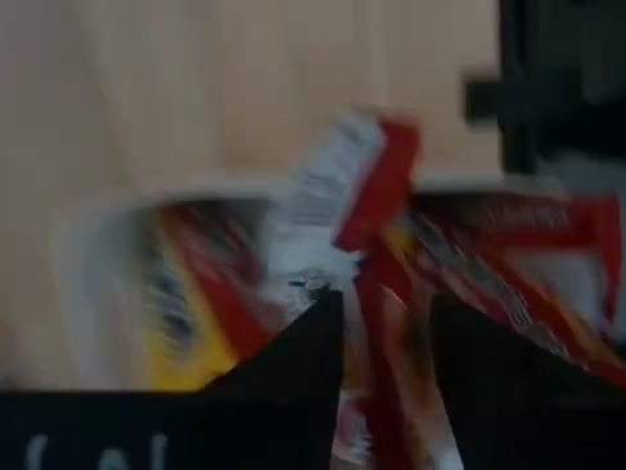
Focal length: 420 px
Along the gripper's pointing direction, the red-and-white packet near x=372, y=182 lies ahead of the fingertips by 5cm.
